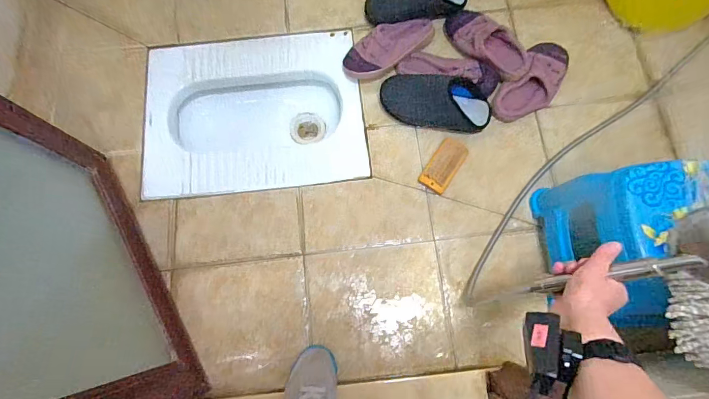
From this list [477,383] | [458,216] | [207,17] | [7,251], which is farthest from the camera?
[207,17]

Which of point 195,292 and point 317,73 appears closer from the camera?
point 195,292

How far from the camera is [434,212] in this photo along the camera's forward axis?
0.894 metres

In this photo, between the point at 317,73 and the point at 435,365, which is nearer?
the point at 435,365

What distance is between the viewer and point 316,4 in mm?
1035

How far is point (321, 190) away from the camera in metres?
0.915

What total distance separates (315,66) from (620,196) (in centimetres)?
73.5

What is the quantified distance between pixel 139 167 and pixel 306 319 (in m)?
0.541

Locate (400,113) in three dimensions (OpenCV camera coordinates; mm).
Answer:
(113, -211, 953)

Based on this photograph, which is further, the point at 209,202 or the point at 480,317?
the point at 209,202

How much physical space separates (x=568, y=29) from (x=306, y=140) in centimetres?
75.7

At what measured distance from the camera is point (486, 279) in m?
0.871

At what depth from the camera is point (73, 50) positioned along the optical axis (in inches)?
37.62

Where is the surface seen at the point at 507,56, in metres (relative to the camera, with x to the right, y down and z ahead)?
(0.368, -0.345, 0.938)

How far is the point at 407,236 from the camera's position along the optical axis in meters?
0.886

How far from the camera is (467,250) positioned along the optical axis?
0.877 meters

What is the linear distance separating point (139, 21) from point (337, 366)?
96.6 centimetres

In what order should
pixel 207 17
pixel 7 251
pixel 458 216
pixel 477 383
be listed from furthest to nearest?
pixel 207 17, pixel 458 216, pixel 477 383, pixel 7 251

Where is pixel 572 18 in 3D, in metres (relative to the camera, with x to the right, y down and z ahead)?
(0.571, -0.475, 1.021)

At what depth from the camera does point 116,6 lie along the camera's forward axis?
38.94 inches

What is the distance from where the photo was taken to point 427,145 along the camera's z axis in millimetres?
936

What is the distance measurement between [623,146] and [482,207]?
36.1 centimetres

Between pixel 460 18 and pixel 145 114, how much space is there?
0.822 m
